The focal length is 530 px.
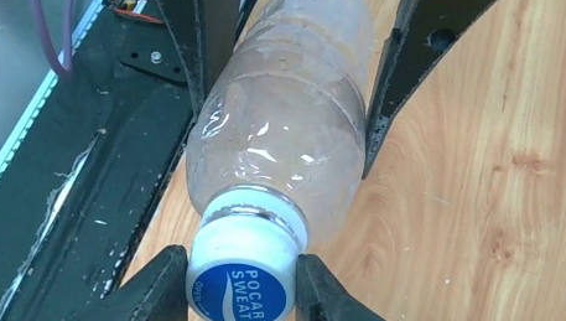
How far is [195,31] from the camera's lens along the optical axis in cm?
17.7

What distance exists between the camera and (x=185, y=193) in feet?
1.399

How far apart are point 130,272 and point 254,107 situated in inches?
10.38

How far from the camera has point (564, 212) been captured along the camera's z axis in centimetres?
45.8

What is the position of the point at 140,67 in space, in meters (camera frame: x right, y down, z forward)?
(-0.124, -0.080, 0.464)

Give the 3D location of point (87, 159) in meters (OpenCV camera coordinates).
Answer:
(-0.159, -0.001, 0.427)

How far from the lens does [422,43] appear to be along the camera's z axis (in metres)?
0.161

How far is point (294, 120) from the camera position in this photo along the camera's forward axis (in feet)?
0.576

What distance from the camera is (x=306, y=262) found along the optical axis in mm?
131

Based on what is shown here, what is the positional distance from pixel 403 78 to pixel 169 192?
0.288 m

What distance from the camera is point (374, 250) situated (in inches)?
16.68

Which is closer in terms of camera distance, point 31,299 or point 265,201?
point 265,201

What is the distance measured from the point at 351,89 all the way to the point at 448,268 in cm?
27.5

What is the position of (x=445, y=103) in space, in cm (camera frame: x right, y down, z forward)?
(14.7, -5.1, 49.4)

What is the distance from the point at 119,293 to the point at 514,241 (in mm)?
405

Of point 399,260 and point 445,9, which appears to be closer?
point 445,9

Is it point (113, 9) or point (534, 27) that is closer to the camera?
point (113, 9)

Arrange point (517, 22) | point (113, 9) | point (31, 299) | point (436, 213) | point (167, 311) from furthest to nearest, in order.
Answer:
point (517, 22), point (113, 9), point (436, 213), point (31, 299), point (167, 311)

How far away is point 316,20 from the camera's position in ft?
0.677

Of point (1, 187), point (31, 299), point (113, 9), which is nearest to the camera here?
point (31, 299)

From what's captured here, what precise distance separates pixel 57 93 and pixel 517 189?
401 mm

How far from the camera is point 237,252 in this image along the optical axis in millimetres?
130

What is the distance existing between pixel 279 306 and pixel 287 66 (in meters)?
0.090
